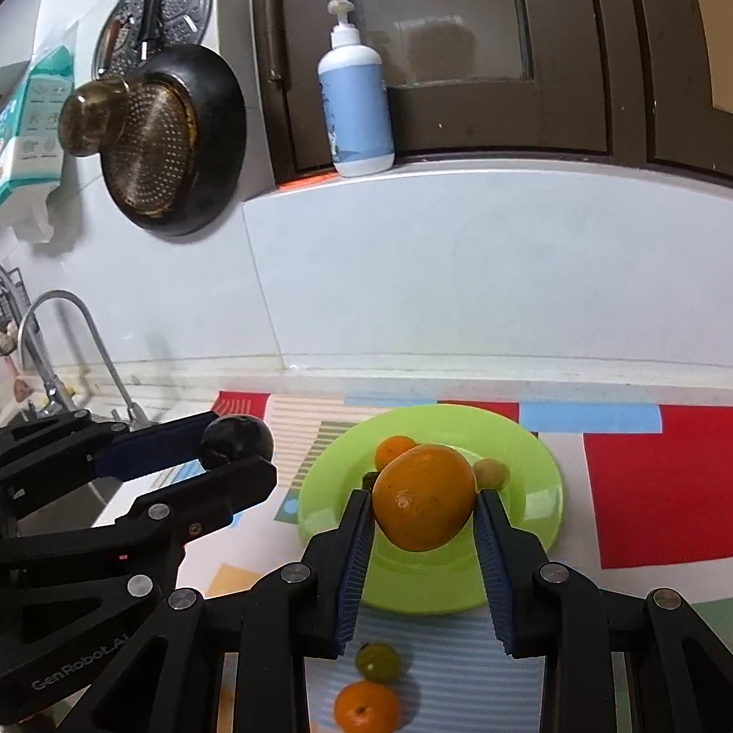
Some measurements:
**Question:** Width of the orange @ (426, 490) please. I need it in cm. Leave out the unit.
**Answer:** 3.4

**Question:** Pick the farther one: the orange @ (426, 490) or the green plate.
**Answer:** green plate

**Question:** What's the distance from my viewpoint to the green fruit @ (378, 662) in cm? Leave out the unit.
**Answer:** 19.4

